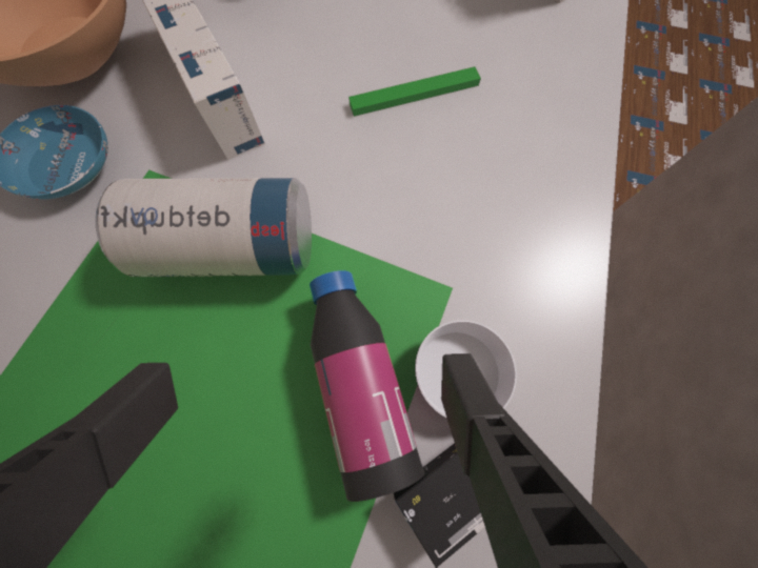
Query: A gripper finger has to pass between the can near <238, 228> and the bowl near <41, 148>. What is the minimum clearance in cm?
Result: 5.3
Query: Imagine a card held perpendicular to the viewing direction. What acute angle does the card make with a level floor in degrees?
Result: 18
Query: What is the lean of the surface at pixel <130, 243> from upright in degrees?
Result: 47
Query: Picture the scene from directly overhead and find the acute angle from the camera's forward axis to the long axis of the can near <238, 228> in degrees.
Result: 86
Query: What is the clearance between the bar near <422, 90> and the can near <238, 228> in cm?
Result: 10.2
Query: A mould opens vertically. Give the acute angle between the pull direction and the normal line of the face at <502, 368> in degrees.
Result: 80
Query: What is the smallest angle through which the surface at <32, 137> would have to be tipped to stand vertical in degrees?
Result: 47
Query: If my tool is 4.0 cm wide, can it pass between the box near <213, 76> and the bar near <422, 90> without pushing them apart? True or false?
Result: true
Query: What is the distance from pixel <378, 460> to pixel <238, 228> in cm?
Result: 15.5
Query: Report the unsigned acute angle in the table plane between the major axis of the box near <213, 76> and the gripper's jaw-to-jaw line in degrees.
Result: 62
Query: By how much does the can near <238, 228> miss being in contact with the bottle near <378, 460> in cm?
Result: 1.1
